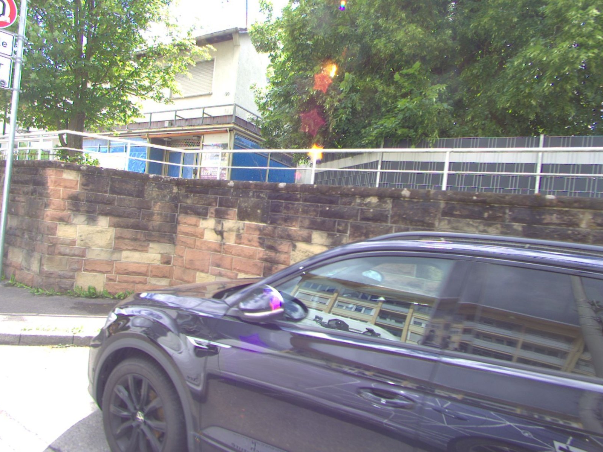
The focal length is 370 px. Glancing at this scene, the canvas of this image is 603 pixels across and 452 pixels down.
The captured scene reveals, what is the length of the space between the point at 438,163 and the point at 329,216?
10.2ft

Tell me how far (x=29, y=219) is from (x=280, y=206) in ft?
12.6

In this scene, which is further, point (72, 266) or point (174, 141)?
point (174, 141)

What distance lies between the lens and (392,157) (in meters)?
7.02

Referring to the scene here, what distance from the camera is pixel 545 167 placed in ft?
19.7

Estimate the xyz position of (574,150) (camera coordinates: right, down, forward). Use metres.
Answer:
(2.49, -0.66, 3.58)

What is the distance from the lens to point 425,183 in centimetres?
673

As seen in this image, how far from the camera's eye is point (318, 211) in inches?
179

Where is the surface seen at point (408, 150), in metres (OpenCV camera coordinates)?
(1.19, -0.82, 4.29)

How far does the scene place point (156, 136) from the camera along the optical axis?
1521cm

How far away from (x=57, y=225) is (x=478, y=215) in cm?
541

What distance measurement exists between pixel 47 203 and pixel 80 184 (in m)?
0.56

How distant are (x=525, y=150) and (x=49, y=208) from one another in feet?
19.6

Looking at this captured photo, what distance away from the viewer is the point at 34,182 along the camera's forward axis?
5.37 m

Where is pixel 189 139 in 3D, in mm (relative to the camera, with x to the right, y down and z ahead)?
(-4707, -3483, 15407)

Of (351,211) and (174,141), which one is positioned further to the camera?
(174,141)

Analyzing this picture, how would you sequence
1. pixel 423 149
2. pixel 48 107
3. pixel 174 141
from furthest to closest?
pixel 174 141 > pixel 48 107 > pixel 423 149

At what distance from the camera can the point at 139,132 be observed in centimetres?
1560

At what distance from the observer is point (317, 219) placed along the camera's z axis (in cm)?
454

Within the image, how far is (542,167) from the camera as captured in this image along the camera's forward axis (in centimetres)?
603

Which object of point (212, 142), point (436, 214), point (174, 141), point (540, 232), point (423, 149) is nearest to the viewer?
point (540, 232)

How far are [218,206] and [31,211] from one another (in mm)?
2773

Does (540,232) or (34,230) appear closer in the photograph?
(540,232)
